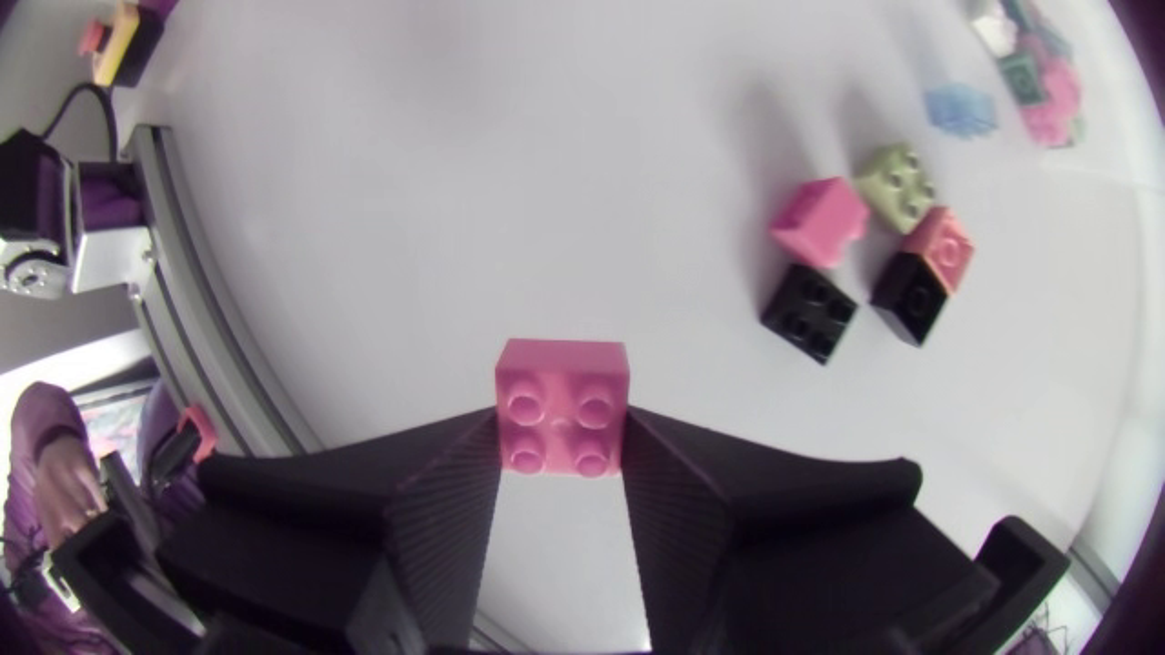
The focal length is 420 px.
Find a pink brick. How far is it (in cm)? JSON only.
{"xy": [565, 406], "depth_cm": 9.4}
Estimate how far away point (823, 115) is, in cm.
15.0
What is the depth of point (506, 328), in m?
0.18
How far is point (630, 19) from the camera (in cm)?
15.3
